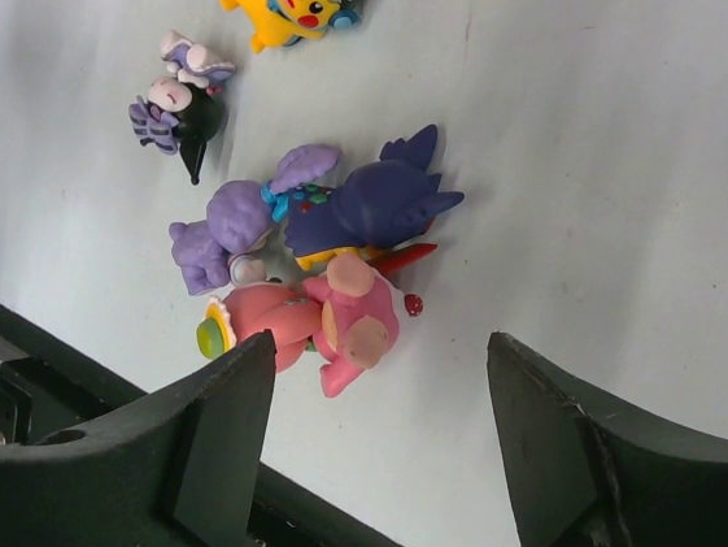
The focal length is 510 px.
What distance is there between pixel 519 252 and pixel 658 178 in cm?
5.4

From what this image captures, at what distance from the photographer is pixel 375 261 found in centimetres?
19.8

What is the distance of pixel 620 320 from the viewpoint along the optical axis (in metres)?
0.179

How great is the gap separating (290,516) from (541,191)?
20.5 centimetres

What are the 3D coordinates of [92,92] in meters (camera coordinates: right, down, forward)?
(-0.165, -0.110, 0.315)

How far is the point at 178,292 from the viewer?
0.950 feet

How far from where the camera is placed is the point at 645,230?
0.570 ft

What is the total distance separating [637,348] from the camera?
0.177 metres

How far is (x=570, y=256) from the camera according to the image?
187 mm

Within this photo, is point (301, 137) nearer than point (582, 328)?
No

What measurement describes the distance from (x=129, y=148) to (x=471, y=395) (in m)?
0.239

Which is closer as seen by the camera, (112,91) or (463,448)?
(463,448)

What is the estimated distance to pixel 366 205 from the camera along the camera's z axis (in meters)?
0.189

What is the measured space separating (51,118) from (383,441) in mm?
297

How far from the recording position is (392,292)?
0.184 meters

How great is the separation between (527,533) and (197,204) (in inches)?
9.14

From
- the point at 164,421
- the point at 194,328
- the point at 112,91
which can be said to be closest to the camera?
the point at 164,421

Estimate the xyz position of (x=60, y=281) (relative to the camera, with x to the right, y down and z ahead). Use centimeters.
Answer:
(-20.2, 0.5, 34.3)

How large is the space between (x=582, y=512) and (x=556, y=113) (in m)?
0.151

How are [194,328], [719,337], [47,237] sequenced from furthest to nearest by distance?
[47,237] > [194,328] > [719,337]

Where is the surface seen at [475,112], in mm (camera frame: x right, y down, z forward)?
(45, -64, 201)

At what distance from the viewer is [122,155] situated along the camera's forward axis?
305 millimetres
